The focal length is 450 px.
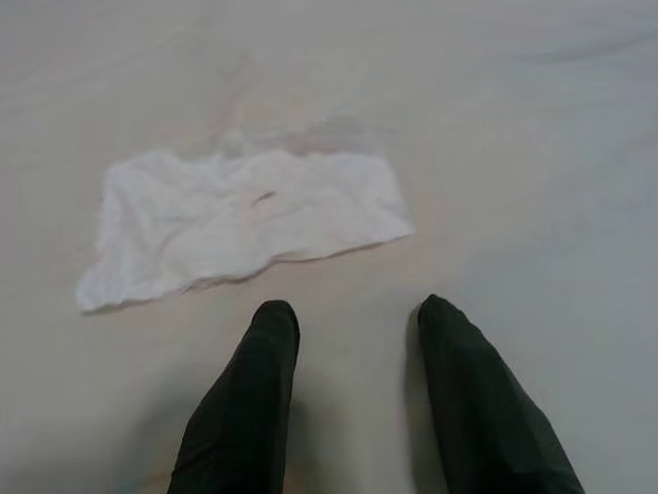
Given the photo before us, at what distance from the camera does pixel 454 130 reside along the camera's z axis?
0.444 ft

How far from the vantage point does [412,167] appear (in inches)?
5.03

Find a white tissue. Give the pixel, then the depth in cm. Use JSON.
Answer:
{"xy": [239, 222], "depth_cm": 12.0}

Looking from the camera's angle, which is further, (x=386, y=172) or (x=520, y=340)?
(x=386, y=172)

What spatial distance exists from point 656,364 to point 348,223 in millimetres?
72

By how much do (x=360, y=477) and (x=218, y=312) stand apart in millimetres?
47

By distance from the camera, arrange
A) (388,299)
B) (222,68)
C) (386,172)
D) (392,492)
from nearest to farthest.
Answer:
(392,492) → (388,299) → (386,172) → (222,68)

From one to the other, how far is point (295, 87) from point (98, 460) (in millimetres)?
121

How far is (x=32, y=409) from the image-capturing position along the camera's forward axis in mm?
96

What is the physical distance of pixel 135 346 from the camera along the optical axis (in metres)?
0.102

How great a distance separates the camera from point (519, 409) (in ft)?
0.223

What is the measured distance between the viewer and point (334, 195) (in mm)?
123

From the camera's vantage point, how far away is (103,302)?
0.358 feet

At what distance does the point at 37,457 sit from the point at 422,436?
0.076 meters

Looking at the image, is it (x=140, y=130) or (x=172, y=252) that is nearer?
(x=172, y=252)

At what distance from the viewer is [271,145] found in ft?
0.446

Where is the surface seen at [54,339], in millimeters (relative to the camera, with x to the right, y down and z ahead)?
(-64, 21, 105)

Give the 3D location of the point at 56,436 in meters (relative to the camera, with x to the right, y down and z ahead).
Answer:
(-0.056, 0.039, 0.092)
